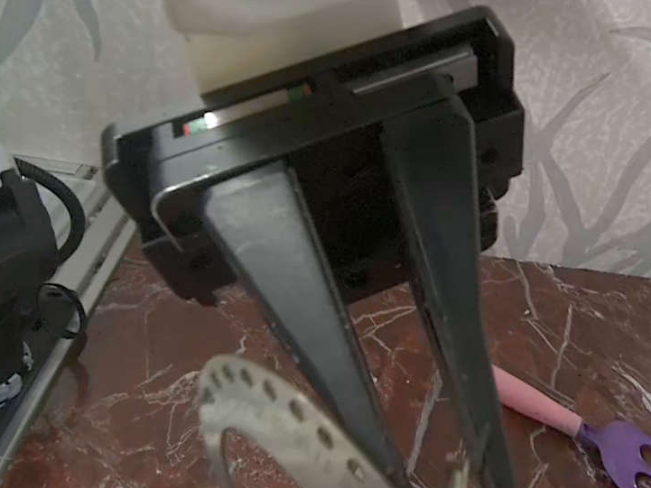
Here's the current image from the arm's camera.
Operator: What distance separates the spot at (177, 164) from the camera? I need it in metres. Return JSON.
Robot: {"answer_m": 0.145}
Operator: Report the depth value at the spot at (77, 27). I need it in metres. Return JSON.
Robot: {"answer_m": 0.697}
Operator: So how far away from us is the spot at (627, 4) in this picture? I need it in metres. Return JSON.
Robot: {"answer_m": 0.628}
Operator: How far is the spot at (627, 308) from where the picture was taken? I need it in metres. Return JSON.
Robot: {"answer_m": 0.673}
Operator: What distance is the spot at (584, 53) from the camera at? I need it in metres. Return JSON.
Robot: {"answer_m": 0.660}
